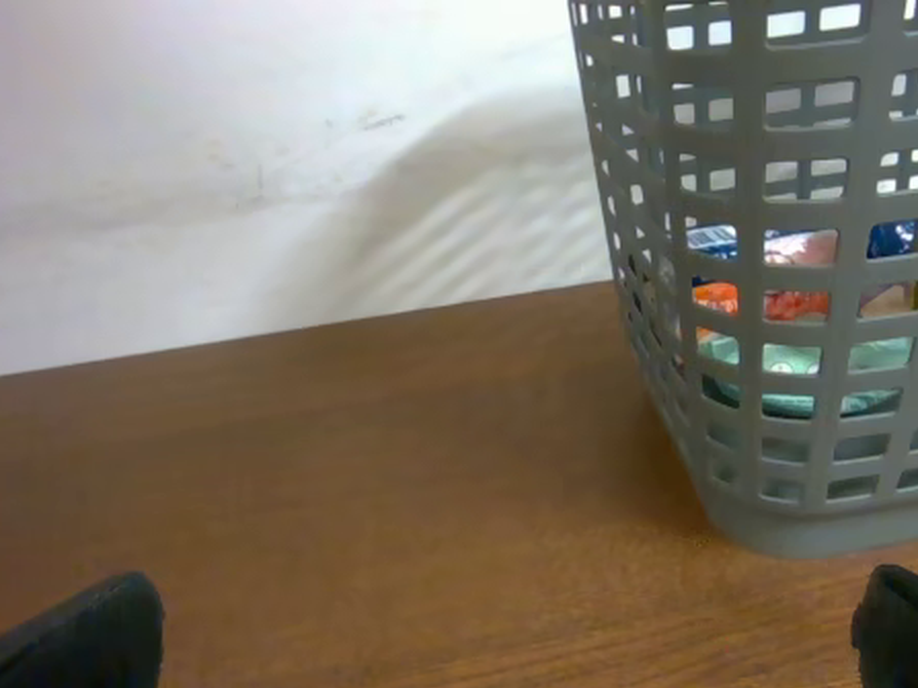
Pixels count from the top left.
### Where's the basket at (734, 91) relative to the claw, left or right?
right

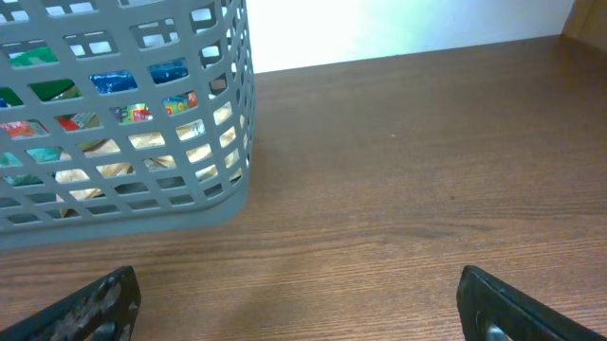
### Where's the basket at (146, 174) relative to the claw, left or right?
left

